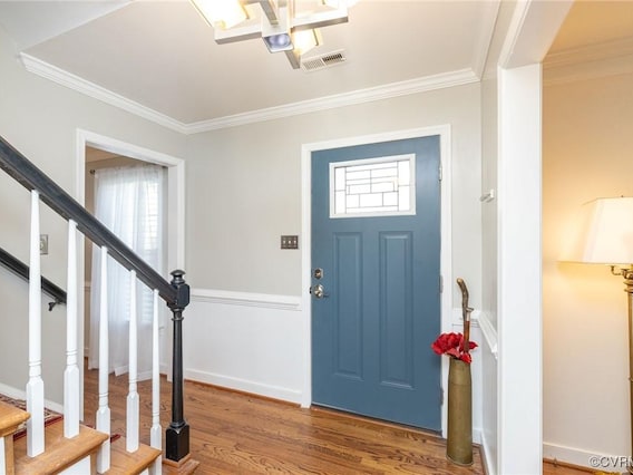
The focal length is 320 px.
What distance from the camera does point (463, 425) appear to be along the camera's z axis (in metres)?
1.91

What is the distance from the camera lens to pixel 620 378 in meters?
1.86

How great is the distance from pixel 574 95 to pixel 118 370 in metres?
4.22

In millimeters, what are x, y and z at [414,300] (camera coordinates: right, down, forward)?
(666, 434, 2234)

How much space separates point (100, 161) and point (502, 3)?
393 cm

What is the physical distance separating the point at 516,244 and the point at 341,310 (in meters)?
1.35

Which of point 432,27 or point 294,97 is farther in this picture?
point 294,97

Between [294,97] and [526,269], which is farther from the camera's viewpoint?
[294,97]

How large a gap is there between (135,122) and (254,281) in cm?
163

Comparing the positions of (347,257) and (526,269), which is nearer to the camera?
(526,269)

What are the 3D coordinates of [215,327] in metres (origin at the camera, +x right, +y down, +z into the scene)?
(-0.92, 0.81, 2.86)

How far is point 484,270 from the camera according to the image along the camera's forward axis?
2001 millimetres

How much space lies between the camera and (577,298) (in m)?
1.93

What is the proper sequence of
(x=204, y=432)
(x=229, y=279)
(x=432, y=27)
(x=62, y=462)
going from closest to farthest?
(x=62, y=462) → (x=432, y=27) → (x=204, y=432) → (x=229, y=279)

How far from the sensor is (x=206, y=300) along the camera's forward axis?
290 cm

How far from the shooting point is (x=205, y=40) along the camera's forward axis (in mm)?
1752

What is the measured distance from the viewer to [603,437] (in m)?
1.88

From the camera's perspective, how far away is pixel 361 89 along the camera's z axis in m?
2.34

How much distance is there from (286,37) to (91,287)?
334 cm

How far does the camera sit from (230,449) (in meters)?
1.97

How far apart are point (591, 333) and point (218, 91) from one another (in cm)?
285

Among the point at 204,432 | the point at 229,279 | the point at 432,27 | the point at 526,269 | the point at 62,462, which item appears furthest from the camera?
the point at 229,279

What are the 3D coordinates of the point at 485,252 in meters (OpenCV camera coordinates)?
(1.00, 0.09, 1.95)
